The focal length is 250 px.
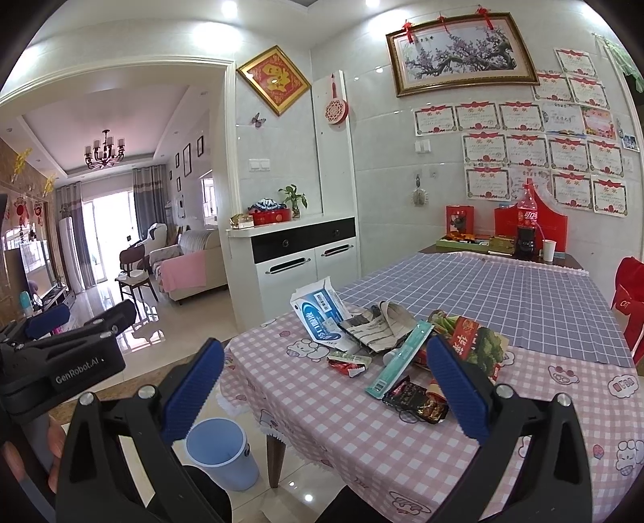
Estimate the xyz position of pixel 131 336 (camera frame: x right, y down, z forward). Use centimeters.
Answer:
(-191.9, 66.5, 185.7)

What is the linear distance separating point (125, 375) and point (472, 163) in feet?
8.962

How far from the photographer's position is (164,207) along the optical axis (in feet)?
16.553

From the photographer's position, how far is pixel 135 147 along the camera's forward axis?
130.90 inches

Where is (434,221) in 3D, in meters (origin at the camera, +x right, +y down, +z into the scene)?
(0.696, -0.306, 1.442)

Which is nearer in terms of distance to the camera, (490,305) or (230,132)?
(490,305)

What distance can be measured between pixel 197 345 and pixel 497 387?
6.892ft

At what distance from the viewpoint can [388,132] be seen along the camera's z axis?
147.7 centimetres

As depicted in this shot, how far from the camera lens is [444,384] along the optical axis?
0.301 ft

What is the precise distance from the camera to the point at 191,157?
3.373 m

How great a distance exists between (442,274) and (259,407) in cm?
67.6

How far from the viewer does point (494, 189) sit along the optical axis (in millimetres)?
1113

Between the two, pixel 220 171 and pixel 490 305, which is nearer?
pixel 490 305

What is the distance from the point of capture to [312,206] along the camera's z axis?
196.8cm

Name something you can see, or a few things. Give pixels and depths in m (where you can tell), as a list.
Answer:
- teal box (402, 357): 0.347 m
- blue-white carton (317, 318): 0.507 m
- cola bottle (527, 221): 0.795 m
- red chair (628, 289)
- dark wrapper (416, 400): 0.277 m
- red wrapper (347, 361): 0.377 m

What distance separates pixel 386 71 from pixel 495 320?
5.727 feet

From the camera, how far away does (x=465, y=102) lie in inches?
41.27

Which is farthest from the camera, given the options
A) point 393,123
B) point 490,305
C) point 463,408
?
point 393,123
